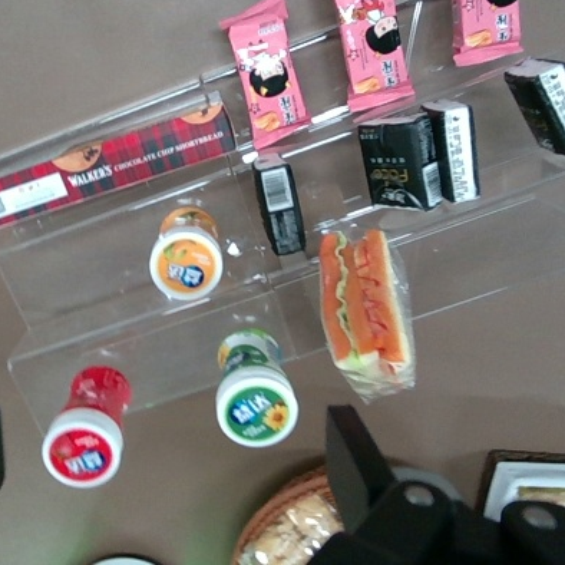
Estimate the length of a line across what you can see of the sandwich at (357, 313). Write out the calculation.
Physical size: about 5.5 cm
Edge pixels: (322, 319), (406, 307)
Size in the image = sqrt((406 - 322)^2 + (319 - 307)^2) = 85 px
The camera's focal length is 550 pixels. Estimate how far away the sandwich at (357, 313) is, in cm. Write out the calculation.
Distance = focal length * physical size / size in the image = 550 * 5.5 / 85 = 35.6 cm
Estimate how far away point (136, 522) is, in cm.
68.1
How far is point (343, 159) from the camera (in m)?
0.557
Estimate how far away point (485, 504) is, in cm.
65.0
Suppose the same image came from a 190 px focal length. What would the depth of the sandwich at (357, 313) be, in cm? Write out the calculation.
Distance = focal length * physical size / size in the image = 190 * 5.5 / 85 = 12.3 cm
